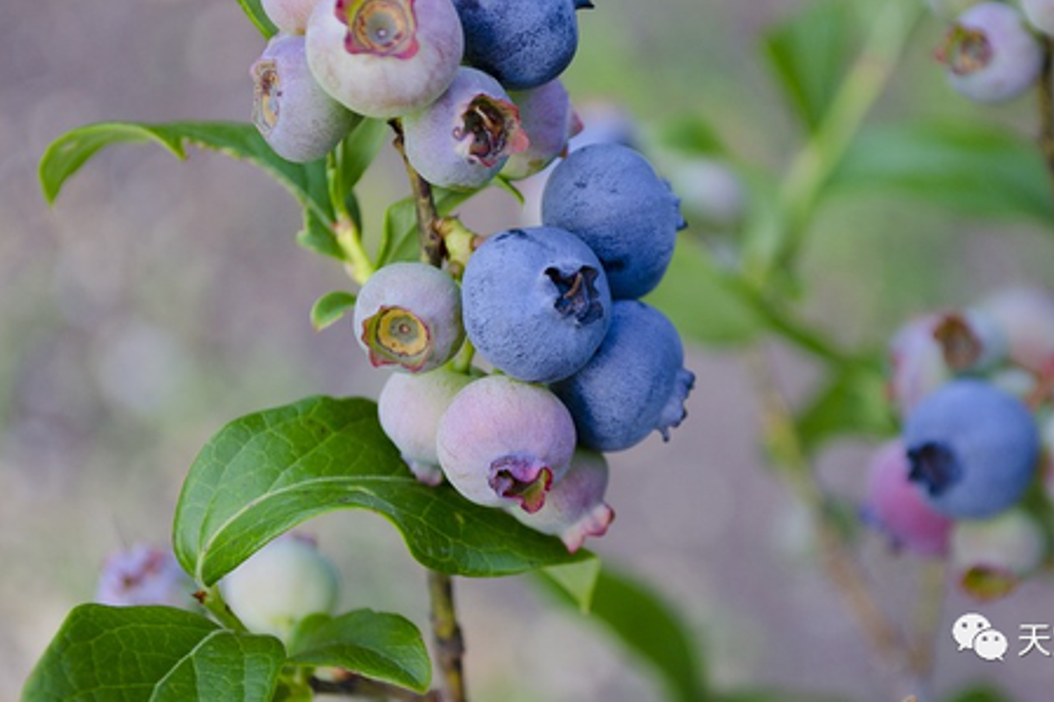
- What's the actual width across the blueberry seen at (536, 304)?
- 1.4 cm
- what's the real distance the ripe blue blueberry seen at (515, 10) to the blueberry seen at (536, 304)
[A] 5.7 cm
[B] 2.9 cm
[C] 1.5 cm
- [B] 2.9 cm
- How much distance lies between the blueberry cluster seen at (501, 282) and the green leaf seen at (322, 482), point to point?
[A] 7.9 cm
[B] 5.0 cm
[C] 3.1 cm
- [C] 3.1 cm
